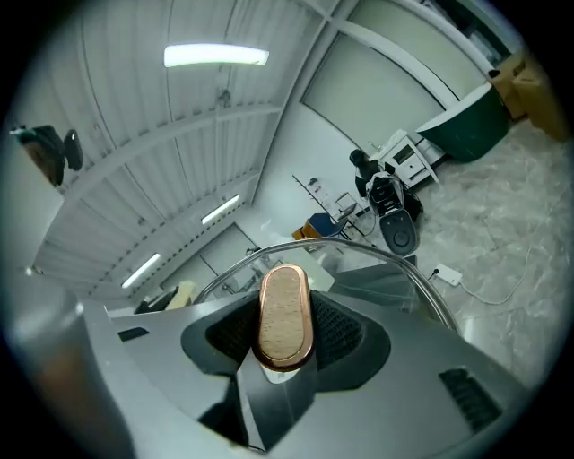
point 269,317 distance to camera: 0.08 metres.
distance camera to point 242,254: 4.74 metres.
camera proximity point 281,180 vs point 271,306: Point 271,306.
